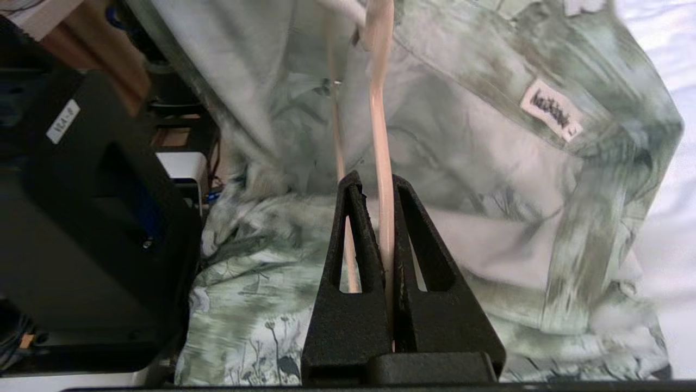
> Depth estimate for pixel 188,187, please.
Roughly 19.9 in.
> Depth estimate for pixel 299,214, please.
Roughly 14.3 in.
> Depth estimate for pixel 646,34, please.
Roughly 13.9 in.
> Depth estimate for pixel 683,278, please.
Roughly 8.6 in.
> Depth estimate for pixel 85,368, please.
Roughly 13.7 in.
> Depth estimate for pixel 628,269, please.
Roughly 9.0 in.
